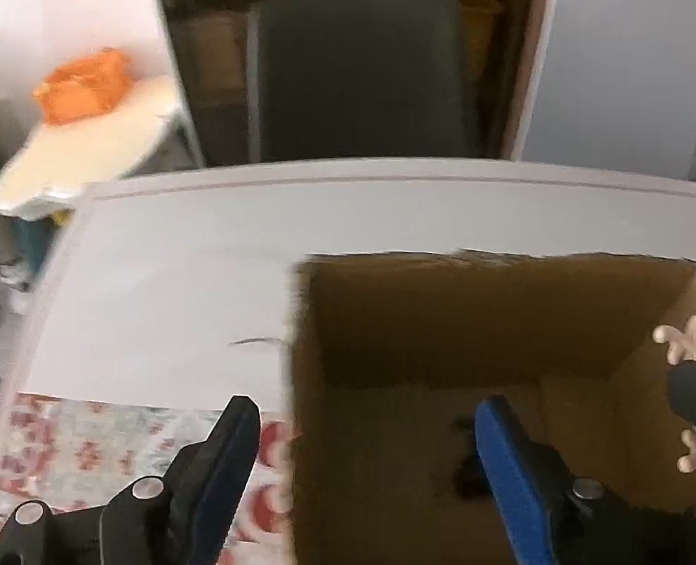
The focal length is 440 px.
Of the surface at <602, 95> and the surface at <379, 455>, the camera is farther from the surface at <602, 95>.
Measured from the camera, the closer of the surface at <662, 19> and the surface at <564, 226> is the surface at <564, 226>.
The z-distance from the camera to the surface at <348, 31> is 0.65 metres.
